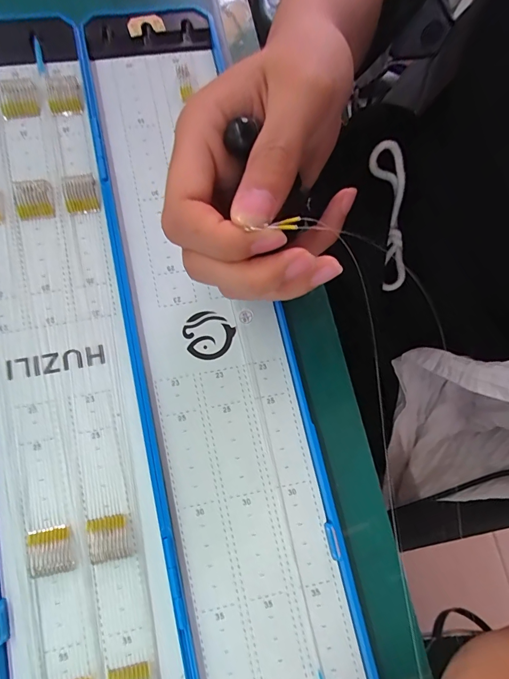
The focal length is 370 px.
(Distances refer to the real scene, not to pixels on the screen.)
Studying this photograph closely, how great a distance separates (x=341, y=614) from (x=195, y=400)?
0.134 meters

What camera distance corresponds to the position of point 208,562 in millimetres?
177

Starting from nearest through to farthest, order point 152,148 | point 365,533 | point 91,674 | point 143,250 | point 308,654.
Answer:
point 91,674
point 308,654
point 365,533
point 143,250
point 152,148

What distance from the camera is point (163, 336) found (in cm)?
20.9

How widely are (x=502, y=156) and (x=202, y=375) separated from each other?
0.286m

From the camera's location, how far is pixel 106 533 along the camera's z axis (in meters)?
0.171

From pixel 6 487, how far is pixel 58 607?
6.5 centimetres

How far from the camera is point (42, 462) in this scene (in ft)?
0.584

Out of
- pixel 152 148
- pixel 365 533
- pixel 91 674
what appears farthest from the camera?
pixel 152 148

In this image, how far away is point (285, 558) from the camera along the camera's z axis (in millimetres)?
185

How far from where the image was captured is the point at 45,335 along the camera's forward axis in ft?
0.651

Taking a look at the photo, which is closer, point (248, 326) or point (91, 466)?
point (91, 466)

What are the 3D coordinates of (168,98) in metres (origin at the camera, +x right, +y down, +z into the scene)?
(-0.058, -0.152, 0.260)

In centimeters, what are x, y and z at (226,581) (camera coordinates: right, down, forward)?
(-1.5, 12.5, 17.6)

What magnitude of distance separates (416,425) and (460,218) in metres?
0.183

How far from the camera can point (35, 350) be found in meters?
0.195

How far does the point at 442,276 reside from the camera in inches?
13.97

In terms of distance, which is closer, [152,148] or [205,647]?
[205,647]

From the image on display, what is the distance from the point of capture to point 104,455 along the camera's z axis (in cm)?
18.4

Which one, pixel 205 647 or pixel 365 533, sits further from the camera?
pixel 365 533

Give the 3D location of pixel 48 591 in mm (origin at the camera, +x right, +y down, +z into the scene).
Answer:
(-102, 125, 159)

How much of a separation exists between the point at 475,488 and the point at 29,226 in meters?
0.413

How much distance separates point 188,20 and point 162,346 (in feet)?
0.731
